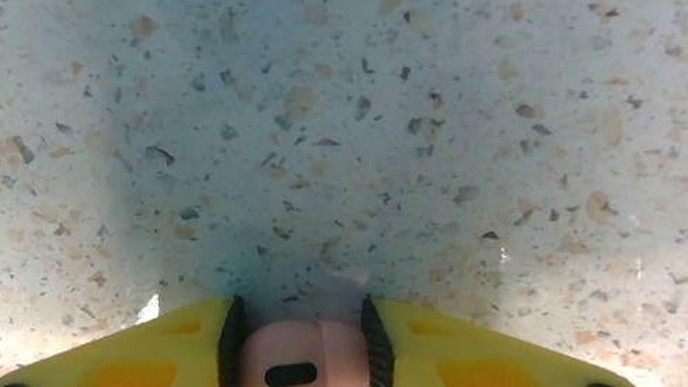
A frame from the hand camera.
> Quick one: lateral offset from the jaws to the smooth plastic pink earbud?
0.1 centimeters left.
